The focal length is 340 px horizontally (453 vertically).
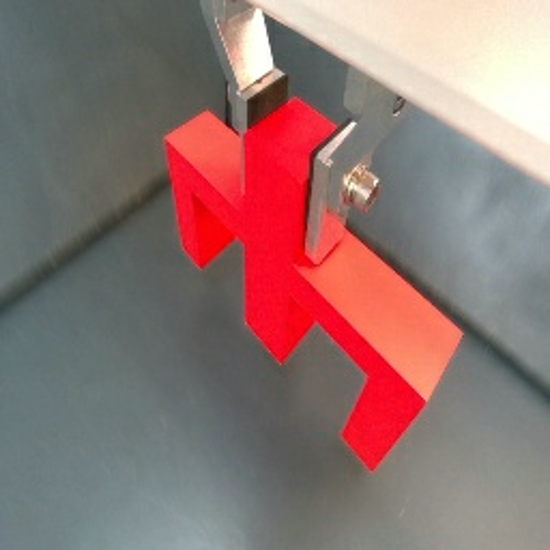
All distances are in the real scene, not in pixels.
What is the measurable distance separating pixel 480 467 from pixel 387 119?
0.604 feet

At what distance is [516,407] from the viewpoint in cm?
22.3

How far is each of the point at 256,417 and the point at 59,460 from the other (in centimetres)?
11.7

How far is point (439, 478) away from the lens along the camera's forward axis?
0.200 meters

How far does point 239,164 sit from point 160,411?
12.5cm

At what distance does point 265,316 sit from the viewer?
0.637 feet

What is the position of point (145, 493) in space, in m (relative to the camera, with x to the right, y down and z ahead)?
(-0.070, 0.092, 0.189)

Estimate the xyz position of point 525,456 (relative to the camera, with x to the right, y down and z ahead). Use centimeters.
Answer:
(16.0, 8.4, 20.8)

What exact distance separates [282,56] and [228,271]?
0.527ft

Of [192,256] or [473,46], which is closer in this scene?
[473,46]

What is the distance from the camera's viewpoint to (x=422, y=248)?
0.848 feet

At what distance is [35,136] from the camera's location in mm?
243

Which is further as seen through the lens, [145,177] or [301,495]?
[145,177]

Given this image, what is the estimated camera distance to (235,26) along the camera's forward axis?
0.124m

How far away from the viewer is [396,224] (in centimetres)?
26.7

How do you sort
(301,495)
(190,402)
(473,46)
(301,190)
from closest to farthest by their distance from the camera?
(473,46) < (301,190) < (301,495) < (190,402)

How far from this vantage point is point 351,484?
19.6 cm

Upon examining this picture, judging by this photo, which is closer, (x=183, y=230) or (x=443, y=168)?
(x=183, y=230)

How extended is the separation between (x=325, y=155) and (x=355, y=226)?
0.174 meters

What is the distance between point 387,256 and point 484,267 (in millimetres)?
67

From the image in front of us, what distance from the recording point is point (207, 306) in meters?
0.250

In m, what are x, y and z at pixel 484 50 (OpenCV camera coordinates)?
(0.039, -0.031, 0.061)

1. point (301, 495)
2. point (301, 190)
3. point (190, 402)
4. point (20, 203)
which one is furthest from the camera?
point (20, 203)
